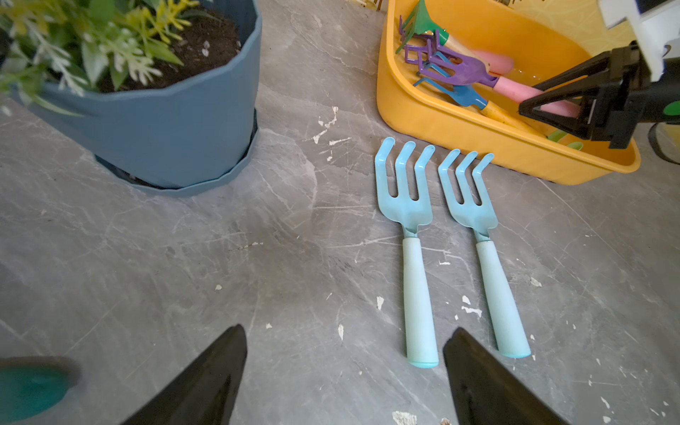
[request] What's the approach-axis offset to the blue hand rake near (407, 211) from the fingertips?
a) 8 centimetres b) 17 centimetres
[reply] b) 17 centimetres
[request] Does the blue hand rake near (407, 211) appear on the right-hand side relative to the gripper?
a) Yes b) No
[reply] a) Yes
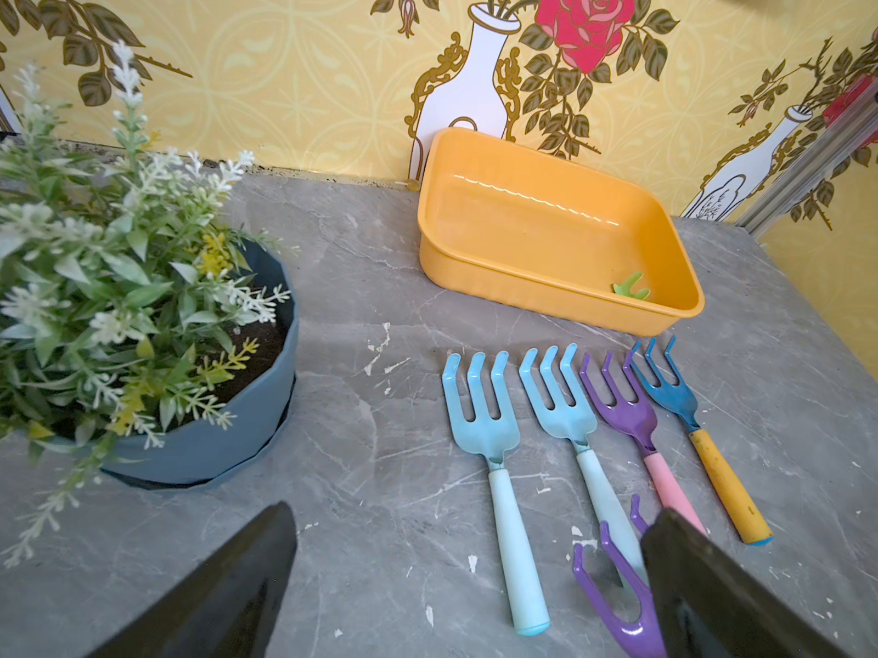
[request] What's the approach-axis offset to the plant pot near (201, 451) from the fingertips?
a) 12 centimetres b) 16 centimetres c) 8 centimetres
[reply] c) 8 centimetres
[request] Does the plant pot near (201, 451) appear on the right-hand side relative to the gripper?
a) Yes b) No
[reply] b) No
